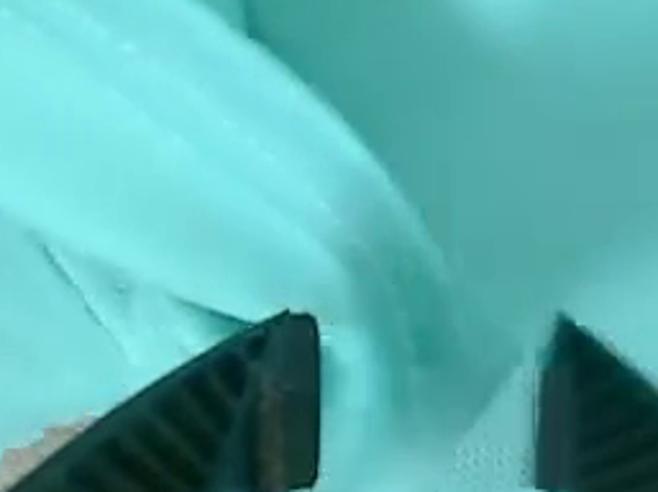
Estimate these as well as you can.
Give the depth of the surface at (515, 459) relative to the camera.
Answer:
166 mm.
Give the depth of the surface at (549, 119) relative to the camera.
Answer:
136 mm.
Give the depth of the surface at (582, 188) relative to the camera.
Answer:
141 mm.
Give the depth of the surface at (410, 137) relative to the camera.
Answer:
139 mm.
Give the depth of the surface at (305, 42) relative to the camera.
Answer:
133 mm.
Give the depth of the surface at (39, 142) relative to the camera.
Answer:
137 mm.
